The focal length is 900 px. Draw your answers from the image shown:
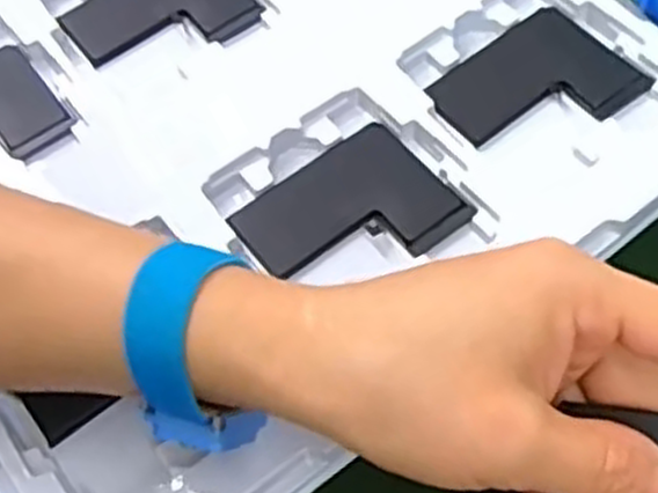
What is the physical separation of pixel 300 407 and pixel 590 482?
0.248 feet

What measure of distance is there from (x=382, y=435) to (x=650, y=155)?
190mm

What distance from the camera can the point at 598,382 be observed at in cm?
25.7

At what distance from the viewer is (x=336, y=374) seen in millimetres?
233

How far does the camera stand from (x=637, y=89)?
380mm

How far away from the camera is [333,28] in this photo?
15.64 inches

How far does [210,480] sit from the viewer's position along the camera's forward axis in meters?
0.30

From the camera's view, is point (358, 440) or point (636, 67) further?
point (636, 67)

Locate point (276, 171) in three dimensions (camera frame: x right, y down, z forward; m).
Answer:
(-0.022, -0.031, 0.365)

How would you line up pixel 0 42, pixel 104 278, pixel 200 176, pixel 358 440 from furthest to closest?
pixel 0 42
pixel 200 176
pixel 104 278
pixel 358 440

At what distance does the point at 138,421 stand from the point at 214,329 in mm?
94

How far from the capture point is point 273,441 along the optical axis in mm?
299

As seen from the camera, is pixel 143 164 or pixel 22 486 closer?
pixel 22 486

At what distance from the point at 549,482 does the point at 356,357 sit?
57mm

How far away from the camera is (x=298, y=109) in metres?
0.37

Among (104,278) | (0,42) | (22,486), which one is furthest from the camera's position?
(0,42)

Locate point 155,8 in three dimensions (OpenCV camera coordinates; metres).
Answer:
(-0.081, -0.111, 0.412)

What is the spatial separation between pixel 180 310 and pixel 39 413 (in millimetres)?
98

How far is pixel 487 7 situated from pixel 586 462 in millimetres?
235

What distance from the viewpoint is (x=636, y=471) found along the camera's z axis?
233 millimetres

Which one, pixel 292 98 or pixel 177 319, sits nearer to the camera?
pixel 177 319

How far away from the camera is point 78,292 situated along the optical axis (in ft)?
0.84

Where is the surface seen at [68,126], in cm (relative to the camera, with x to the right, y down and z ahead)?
(-11.1, -5.1, 37.9)
